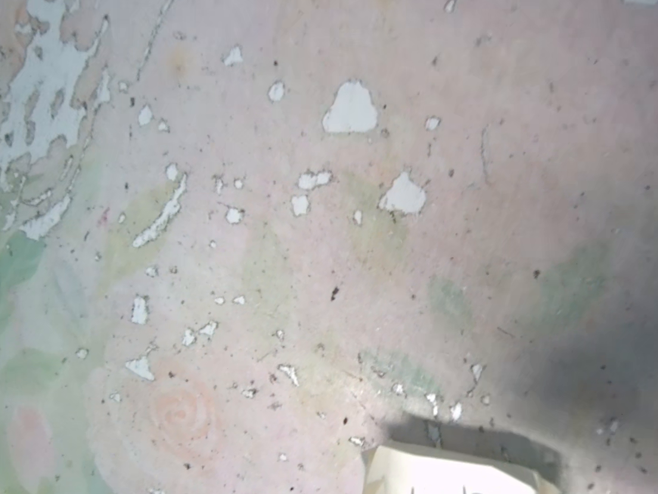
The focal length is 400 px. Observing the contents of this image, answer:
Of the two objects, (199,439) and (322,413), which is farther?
(199,439)

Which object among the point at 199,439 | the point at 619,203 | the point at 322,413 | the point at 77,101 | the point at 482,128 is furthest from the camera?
the point at 77,101

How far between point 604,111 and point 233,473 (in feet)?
0.64

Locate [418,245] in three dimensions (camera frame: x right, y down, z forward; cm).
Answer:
(3.3, 0.0, 14.1)

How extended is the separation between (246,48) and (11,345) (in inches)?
7.29

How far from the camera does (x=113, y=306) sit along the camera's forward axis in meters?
0.21

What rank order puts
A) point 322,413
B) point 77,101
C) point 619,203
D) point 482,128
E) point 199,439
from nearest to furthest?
point 619,203 < point 482,128 < point 322,413 < point 199,439 < point 77,101

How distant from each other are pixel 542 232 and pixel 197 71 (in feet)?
0.48

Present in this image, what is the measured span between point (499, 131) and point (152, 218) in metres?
0.15

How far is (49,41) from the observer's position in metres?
0.23

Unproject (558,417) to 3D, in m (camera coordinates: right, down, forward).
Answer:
(0.076, 0.053, 0.116)

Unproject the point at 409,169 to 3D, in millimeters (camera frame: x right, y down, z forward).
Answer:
(30, -25, 143)

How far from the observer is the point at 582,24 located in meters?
0.12

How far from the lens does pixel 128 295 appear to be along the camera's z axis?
0.682ft

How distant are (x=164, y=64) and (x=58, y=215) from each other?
0.09 meters

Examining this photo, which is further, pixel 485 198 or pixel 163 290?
pixel 163 290

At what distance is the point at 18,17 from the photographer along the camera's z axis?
0.23 metres

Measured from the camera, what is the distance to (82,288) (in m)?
0.22

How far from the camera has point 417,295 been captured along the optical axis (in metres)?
0.14

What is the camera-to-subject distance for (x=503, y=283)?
126 mm

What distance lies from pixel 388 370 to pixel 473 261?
0.163 ft

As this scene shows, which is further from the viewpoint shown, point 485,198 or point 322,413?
point 322,413

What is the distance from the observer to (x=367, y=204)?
0.15 metres
